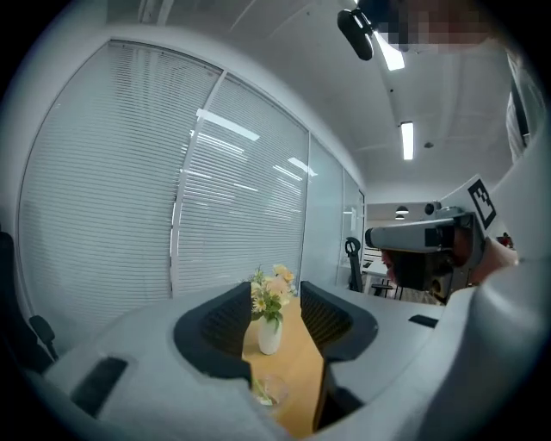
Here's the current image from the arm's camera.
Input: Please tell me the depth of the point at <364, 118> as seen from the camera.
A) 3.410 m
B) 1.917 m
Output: B
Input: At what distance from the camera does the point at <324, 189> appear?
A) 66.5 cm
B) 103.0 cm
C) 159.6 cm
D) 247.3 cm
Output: C
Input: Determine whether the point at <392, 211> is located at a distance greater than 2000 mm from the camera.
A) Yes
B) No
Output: A
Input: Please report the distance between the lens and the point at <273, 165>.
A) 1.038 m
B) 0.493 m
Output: A
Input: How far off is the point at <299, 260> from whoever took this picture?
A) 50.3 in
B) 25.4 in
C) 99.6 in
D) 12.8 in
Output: A
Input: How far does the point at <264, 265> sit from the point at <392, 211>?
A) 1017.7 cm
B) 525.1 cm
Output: B
